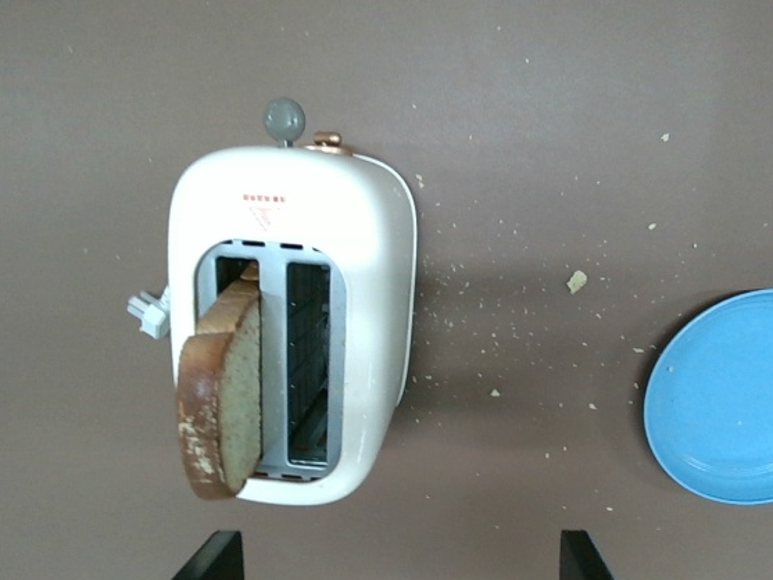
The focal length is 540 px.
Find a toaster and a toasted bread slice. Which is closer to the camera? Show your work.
Toaster: pixel (317, 214), depth ~ 29.4 cm
Toasted bread slice: pixel (218, 375), depth ~ 25.5 cm
Compare the depths: 25.5 < 29.4
Closer to the camera: toasted bread slice
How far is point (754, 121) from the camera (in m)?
0.419
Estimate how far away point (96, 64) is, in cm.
43.0
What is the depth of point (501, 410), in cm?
49.7
